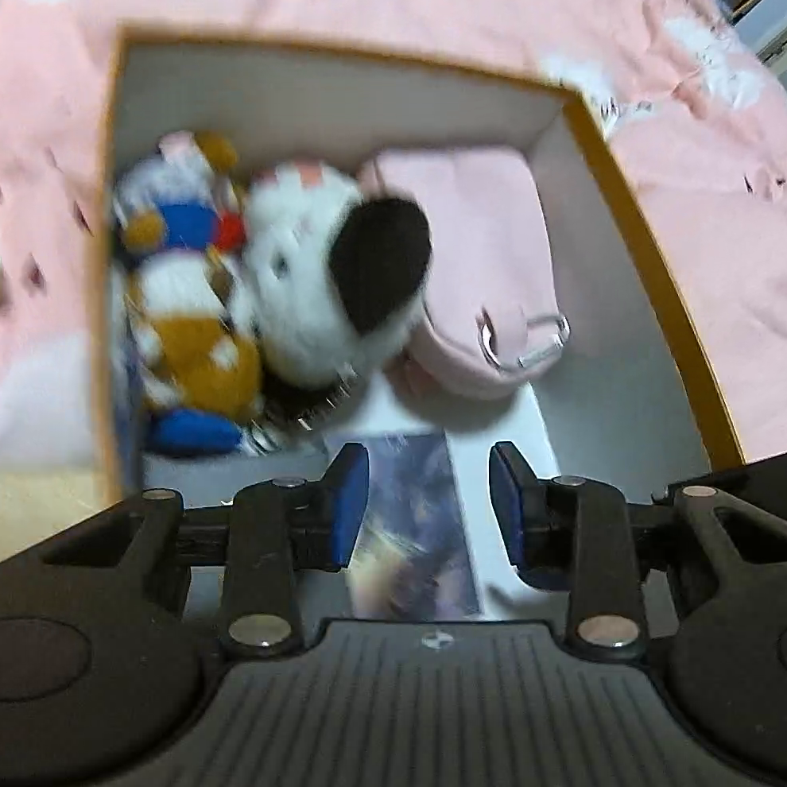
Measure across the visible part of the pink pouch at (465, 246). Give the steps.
Actual span ≈ 12.2 cm
Endpoints: (438, 151), (507, 394)
Apparent span = √((507 - 438)² + (394 - 151)²) = 253 px
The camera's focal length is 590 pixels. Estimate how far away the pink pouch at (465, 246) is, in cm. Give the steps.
Distance = focal length · actual span / apparent span = 590 · 12.2 / 253 = 28.5 cm
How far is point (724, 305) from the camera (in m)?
0.30
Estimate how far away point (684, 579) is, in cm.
8.0
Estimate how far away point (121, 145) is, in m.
0.21
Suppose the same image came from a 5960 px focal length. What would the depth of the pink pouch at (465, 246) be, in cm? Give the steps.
Distance = focal length · actual span / apparent span = 5960 · 12.2 / 253 = 287.4 cm
